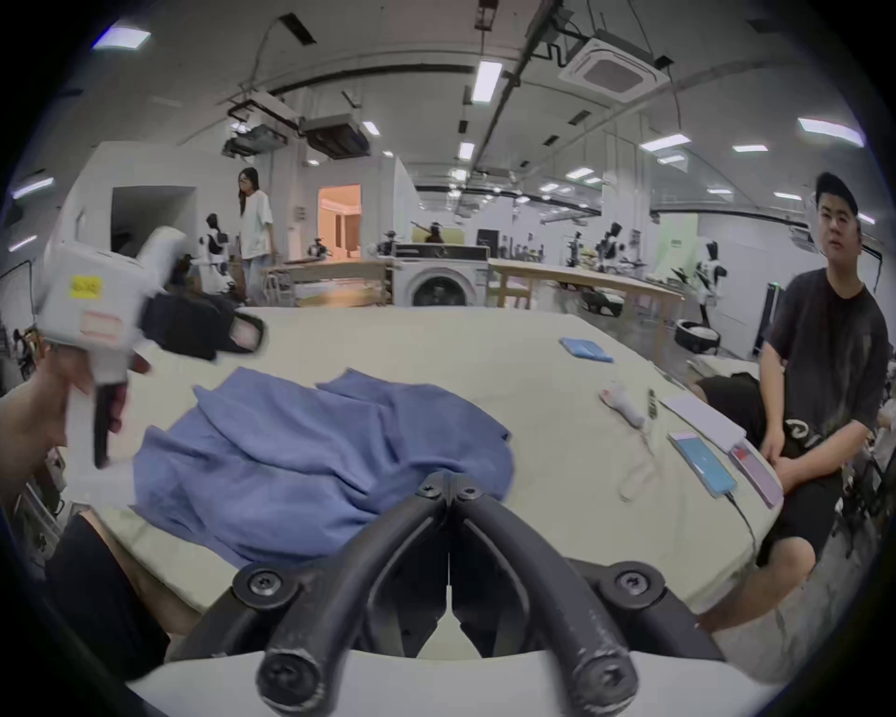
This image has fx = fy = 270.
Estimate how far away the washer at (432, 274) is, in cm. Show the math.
True span ≈ 59.2 cm
Opposite edges: (392, 274), (487, 274)
Span in pixels = 487 - 392 = 95 px
Distance = focal length × true span / span in pixels = 270 × 59.2 / 95 = 168.3 cm
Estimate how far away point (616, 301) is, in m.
3.709
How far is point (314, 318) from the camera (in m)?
0.945
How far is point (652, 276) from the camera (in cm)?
371.3
